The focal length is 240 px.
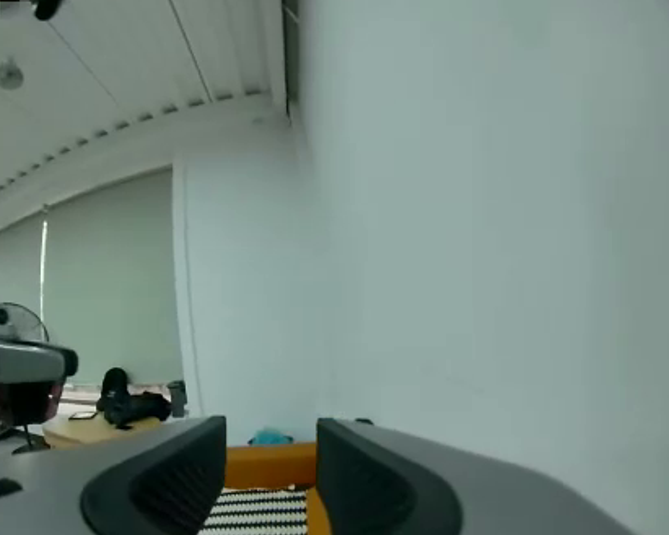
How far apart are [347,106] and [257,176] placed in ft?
3.50

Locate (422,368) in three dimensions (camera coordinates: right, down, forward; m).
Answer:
(0.207, 0.222, 0.538)

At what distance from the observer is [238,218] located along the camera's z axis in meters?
1.62

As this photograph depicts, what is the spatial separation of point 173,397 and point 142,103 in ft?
7.66

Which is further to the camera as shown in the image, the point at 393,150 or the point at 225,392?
the point at 225,392

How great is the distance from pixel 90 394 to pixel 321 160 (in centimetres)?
256.3

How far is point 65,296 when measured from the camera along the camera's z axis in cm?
135.1

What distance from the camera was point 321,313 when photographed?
158.1 centimetres

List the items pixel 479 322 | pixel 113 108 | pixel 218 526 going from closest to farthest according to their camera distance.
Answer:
pixel 479 322 → pixel 218 526 → pixel 113 108

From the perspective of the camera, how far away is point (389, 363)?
2.317ft

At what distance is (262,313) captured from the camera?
1538 millimetres

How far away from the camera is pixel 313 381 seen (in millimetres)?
1521

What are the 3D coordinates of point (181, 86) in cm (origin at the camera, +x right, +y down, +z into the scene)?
(-103.1, -140.6, 140.8)

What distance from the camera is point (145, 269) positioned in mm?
1553

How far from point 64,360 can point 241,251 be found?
152.6 centimetres

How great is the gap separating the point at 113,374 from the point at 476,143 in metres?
2.35

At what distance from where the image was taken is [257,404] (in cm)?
142.2

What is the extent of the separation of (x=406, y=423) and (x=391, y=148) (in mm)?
702

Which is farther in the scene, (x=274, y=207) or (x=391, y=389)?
(x=274, y=207)

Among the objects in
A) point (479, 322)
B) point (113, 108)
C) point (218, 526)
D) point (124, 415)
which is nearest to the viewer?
point (479, 322)

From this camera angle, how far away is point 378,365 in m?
0.79

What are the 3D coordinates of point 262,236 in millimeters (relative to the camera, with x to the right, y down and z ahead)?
(-479, -219, 1630)

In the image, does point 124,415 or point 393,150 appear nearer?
point 393,150
